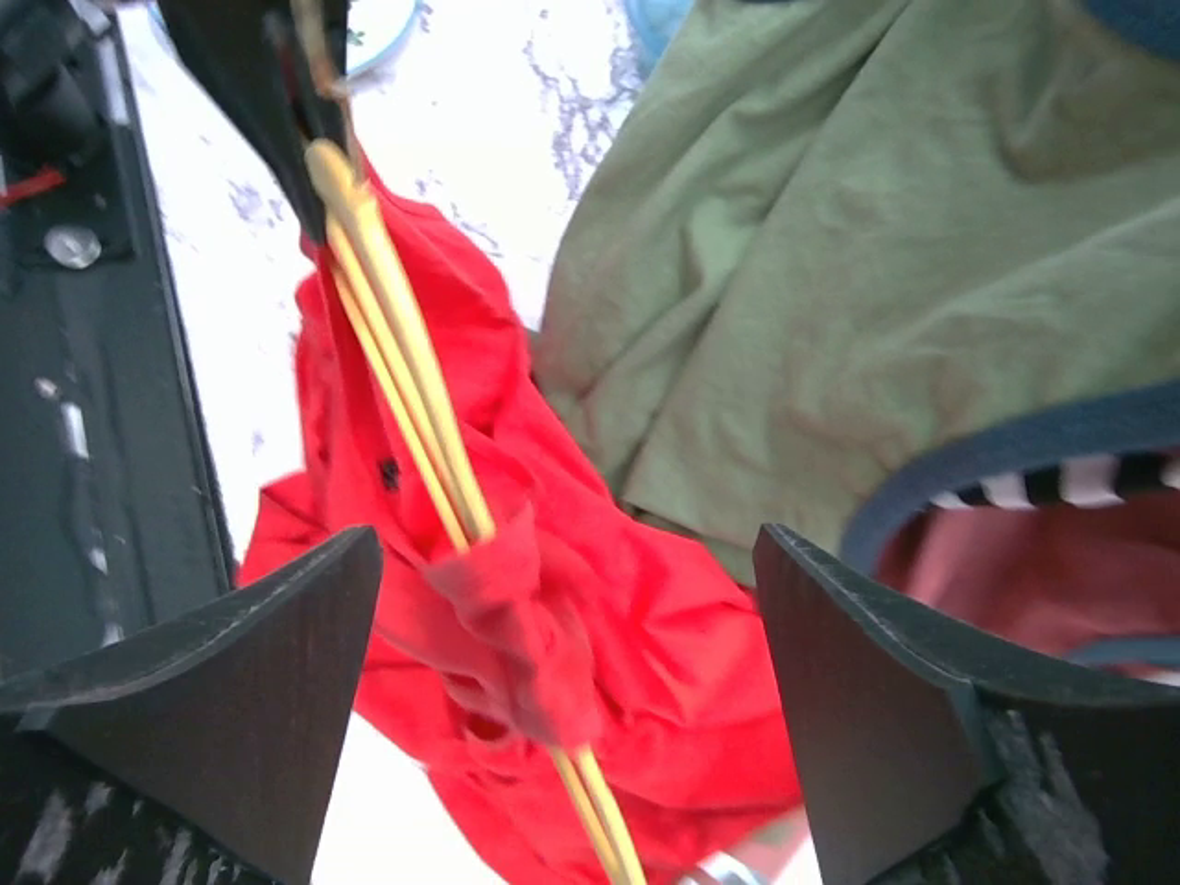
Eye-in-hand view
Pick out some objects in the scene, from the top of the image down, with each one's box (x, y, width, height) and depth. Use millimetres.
1. green fabric bag: [537, 0, 643, 584], 305 mm
2. black case: [0, 26, 232, 652], 447 mm
3. red cloth: [240, 194, 558, 691], 437 mm

